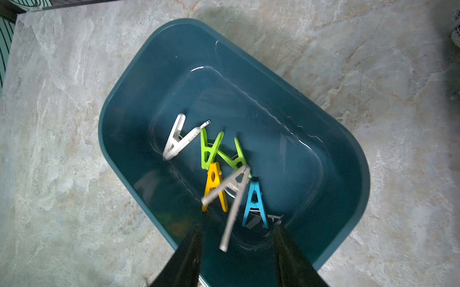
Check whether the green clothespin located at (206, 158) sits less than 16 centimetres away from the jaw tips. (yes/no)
yes
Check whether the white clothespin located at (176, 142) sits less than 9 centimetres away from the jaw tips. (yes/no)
no
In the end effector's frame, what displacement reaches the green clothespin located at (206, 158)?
3.3 centimetres left, then 2.0 centimetres down, then 11.0 centimetres forward
